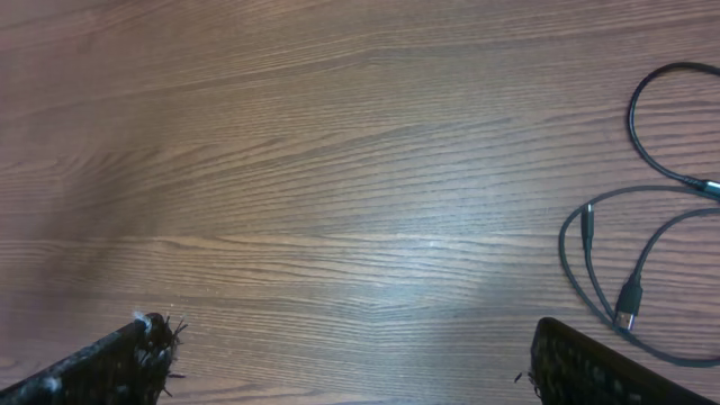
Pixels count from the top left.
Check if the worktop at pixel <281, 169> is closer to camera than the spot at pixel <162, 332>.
nope
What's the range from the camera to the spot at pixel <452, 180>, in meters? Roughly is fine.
0.38 meters
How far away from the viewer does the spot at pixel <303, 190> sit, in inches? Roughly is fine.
17 inches
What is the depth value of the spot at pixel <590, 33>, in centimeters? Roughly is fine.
37 centimeters
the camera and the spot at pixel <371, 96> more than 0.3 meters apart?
yep
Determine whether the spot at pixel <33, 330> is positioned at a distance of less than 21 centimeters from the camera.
nope
